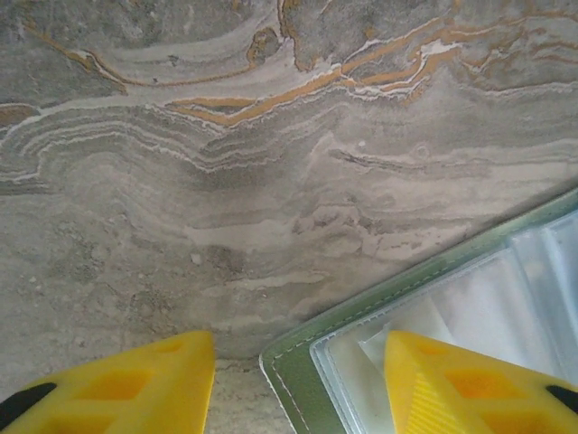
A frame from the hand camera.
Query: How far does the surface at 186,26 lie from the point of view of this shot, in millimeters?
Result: 86 millimeters.
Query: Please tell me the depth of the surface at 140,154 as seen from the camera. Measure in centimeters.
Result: 8.8 centimeters.
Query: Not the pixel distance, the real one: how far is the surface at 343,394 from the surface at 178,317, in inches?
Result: 2.1 inches.
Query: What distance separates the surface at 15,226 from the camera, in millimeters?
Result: 87 millimeters.
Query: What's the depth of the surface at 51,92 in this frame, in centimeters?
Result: 8.4 centimeters.
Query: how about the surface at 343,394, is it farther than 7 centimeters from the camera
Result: Yes.
